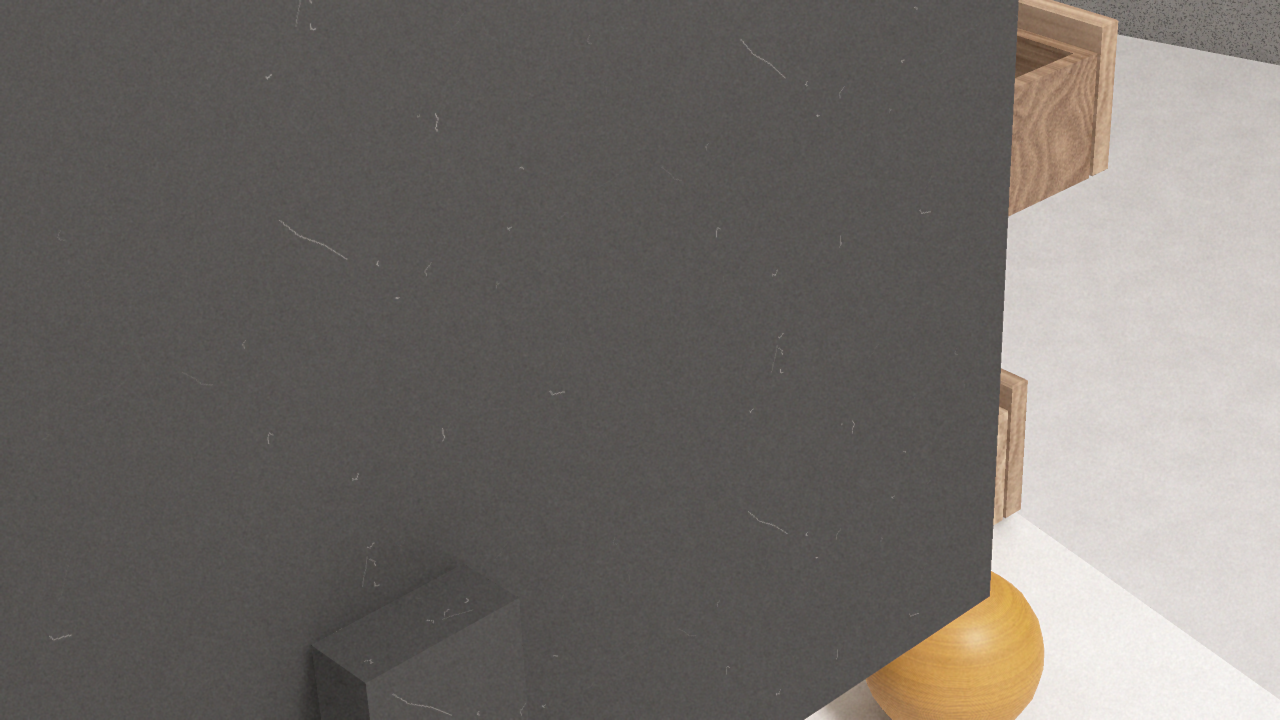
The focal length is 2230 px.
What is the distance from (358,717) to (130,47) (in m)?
0.202

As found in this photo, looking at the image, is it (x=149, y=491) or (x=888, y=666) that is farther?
(x=888, y=666)

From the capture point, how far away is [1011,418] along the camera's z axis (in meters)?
1.125

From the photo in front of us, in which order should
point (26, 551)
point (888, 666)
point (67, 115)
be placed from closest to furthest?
point (67, 115), point (26, 551), point (888, 666)

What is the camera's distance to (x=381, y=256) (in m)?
0.593

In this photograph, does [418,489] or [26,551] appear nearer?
[26,551]

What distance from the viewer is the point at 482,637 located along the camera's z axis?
632mm

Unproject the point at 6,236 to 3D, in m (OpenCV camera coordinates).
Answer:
(-0.145, -0.028, 0.511)

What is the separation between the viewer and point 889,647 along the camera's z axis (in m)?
0.835

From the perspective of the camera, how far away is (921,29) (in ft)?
2.369

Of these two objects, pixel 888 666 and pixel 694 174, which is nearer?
pixel 694 174

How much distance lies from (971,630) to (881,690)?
5.1 centimetres

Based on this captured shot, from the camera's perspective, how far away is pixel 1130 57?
390.6 cm

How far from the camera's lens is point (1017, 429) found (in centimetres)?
113.2

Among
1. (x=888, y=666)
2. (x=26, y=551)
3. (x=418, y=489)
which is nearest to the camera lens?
(x=26, y=551)

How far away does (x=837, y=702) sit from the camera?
3.406 feet

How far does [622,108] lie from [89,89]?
174 mm

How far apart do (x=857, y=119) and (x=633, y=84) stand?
0.105m

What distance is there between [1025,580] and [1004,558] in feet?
0.070

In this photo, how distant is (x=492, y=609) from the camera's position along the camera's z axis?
0.632 metres

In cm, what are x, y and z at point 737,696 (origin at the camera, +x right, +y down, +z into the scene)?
(3.4, 11.7, 77.6)

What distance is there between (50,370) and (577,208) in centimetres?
16.9

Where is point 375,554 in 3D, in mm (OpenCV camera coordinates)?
(-75, 55, 629)
